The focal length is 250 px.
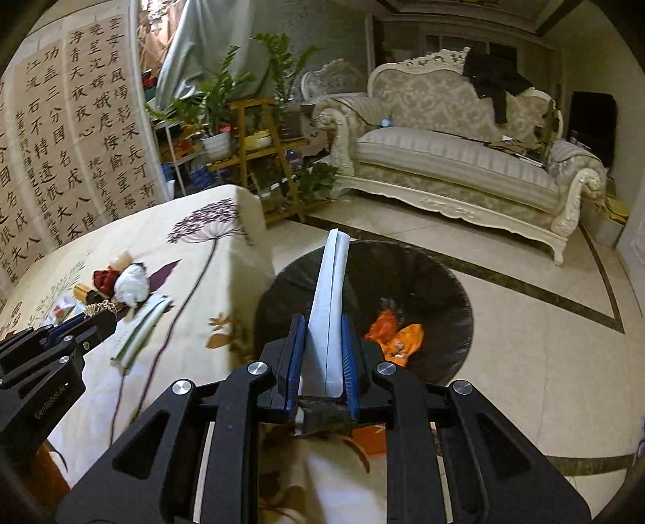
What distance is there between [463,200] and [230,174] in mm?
1381

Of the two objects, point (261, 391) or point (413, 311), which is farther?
point (413, 311)

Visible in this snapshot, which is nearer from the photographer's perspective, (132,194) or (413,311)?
(413,311)

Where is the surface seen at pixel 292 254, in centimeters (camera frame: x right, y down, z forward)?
(-15.6, -3.1, 126.8)

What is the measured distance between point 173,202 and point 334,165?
1.301 m

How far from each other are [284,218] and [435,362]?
140.1 cm

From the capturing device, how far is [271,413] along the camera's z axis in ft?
0.209

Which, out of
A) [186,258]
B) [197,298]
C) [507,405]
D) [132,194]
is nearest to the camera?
[197,298]

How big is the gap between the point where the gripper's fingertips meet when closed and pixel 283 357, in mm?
45

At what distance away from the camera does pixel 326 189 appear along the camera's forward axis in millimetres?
1387

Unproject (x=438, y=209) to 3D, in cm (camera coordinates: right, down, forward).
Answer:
(68.4, -30.1, 134.3)

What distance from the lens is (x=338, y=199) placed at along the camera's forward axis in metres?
1.682

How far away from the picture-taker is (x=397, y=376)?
7.3cm

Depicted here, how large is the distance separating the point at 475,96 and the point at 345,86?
2.107 meters

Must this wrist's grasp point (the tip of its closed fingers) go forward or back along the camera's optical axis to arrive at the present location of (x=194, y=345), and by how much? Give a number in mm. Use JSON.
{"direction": "forward", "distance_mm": 45}

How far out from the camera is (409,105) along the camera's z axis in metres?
1.564

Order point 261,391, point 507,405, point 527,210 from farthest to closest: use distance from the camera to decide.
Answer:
point 527,210 > point 507,405 > point 261,391

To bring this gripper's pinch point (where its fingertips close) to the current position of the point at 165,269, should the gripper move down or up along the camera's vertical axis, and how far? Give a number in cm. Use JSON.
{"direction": "up", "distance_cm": 2.5}

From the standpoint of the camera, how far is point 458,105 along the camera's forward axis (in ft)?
4.450

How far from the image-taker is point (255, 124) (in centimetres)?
112.5

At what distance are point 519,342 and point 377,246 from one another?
0.851 metres

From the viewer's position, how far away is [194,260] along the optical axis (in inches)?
10.31

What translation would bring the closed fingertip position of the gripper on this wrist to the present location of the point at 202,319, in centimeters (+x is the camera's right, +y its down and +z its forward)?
(-10.6, 1.5, 6.5)

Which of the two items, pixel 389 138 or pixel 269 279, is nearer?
pixel 269 279

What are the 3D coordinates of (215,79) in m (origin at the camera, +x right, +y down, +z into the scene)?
(-0.539, -0.901, 0.907)

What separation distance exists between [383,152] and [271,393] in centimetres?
144.3

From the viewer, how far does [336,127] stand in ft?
4.596
